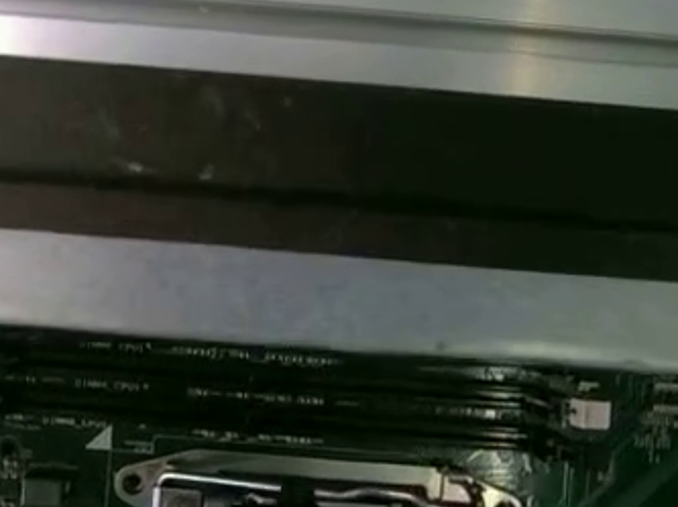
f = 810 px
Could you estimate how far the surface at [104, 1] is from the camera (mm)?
221 mm
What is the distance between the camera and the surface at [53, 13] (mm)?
219 mm
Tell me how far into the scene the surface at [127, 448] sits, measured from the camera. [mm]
201 mm
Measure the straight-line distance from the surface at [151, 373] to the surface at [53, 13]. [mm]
106 mm
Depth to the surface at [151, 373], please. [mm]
200 mm
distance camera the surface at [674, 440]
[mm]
224 mm
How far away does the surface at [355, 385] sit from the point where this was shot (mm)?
207 mm
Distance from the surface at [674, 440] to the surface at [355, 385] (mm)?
85 mm
